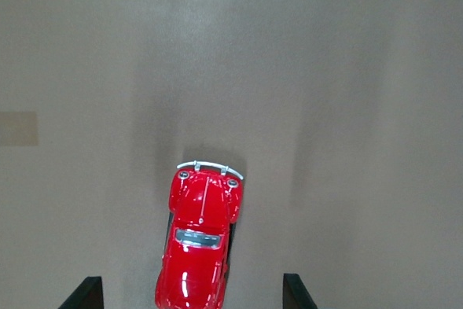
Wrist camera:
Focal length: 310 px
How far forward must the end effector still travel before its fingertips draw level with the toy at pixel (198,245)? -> Around 0.5 inches to go.
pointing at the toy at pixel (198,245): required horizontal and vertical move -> Move the gripper 0.1 inches right and 0.6 inches up.
